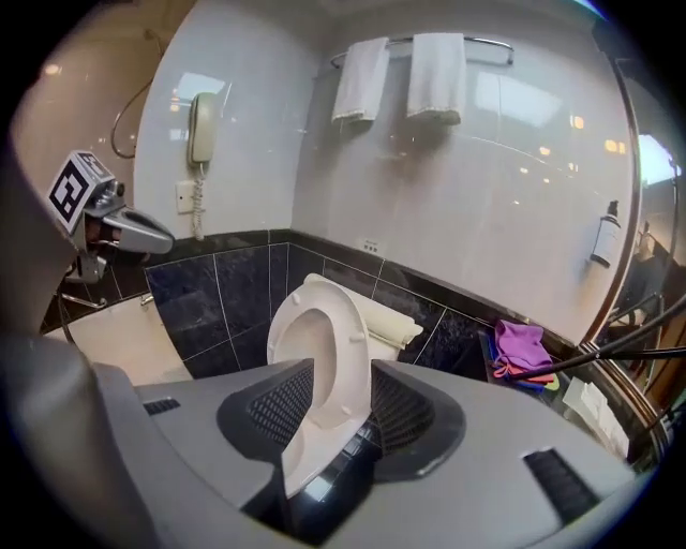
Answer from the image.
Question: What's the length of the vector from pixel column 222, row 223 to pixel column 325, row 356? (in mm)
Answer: 543

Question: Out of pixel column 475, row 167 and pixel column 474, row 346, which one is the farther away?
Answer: pixel column 474, row 346

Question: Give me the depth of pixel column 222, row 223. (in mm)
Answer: 453

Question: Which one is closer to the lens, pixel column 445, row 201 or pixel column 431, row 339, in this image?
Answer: pixel column 445, row 201

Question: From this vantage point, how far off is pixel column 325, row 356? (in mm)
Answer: 434

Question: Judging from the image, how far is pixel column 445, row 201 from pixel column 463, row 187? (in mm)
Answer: 60

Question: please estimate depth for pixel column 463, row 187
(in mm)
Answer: 320

